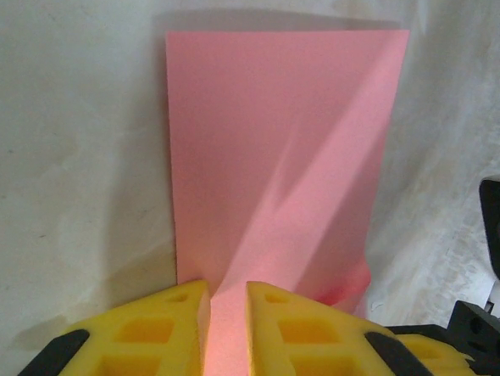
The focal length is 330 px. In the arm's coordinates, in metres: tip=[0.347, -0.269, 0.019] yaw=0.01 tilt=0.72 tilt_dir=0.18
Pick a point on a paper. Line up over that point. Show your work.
Paper: at (284, 156)
Spot straight below the gripper: (217, 290)
Error right in the image ≈ 0.023 m
Error up in the image ≈ 0.036 m
Image right, in the arm's axes = (cos(yaw), sin(yaw)) = (cos(0.01), sin(0.01)) = (1.000, 0.010)
Image up, in the arm's axes = (-sin(yaw), cos(yaw)) = (-0.010, 1.000)
Move = error right × image right + error up × image up = 0.023 × (1.000, 0.010) + 0.036 × (-0.010, 1.000) = (0.023, 0.036) m
New position = tip + move = (0.347, -0.269) + (0.023, 0.036) = (0.370, -0.233) m
Distance to move = √(0.023² + 0.036²) = 0.043 m
Lined up already (within 0.02 m)? 0.043 ≥ 0.02, so no
